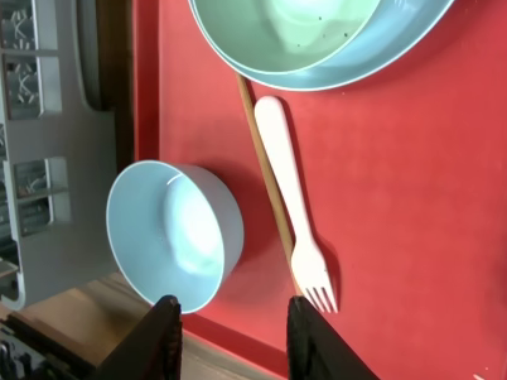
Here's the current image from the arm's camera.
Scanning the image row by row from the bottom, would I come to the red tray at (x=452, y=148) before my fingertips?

No.

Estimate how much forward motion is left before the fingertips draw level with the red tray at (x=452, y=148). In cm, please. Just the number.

14.1

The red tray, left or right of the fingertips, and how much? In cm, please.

right by 12.2

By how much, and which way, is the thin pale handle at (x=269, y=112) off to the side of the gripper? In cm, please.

right by 2.3

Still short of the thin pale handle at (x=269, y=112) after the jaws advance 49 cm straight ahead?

No.

